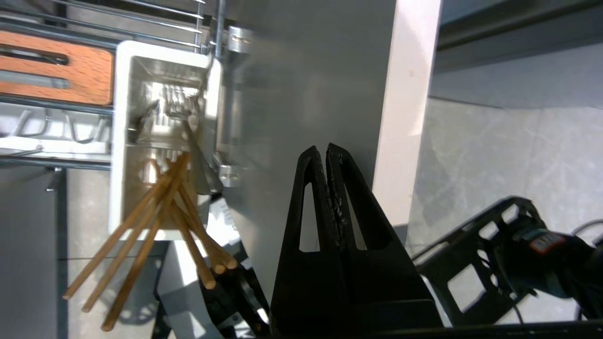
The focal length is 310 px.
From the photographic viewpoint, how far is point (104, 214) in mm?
778

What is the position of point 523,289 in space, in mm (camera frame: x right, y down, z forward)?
(319, 167, 428)

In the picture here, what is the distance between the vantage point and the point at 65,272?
0.741 m

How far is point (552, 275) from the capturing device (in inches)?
14.78

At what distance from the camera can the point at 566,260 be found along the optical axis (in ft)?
1.209

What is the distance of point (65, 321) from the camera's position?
2.411ft

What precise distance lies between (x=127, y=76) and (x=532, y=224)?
0.542m

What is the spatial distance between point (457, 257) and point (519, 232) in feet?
0.333

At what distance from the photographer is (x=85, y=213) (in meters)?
0.759

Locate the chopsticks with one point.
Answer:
(155,226)

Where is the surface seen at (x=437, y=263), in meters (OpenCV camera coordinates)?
(0.183, 0.121, 0.402)

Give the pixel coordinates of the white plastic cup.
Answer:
(124, 141)

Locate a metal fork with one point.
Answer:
[181, 110]

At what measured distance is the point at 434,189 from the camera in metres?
1.043

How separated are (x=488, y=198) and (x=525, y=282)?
78.1cm

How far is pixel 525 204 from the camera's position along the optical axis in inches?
17.86
